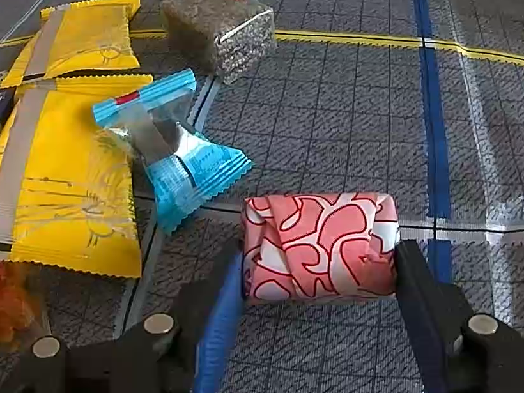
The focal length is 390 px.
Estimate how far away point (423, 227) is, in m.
0.136
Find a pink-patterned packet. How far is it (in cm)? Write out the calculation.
Position in the image: (310, 246)
Endpoints: (244, 249), (395, 244)
Apparent span = √((395 − 244)² + (249 − 244)²) = 151 px
Actual span ≈ 4.3 cm
Depth = focal length × actual span ÷ apparent span = 390 × 4.3 ÷ 151 = 11.1 cm
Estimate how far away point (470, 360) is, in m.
0.065
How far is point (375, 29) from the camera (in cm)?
20.8
